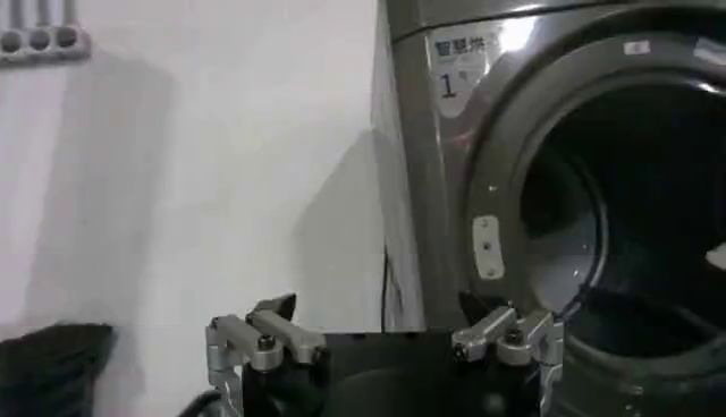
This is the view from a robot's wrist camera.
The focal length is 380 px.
Can you tell me which is farther away, point (98, 381) or the dryer at (437, 205)? Answer: point (98, 381)
From the camera's point of view, is point (339, 126) more than 3.3 metres away? (Y/N) Answer: N
How far into the scene is point (222, 219), counting from the camera, in metres? Round it. Answer: 1.3 metres
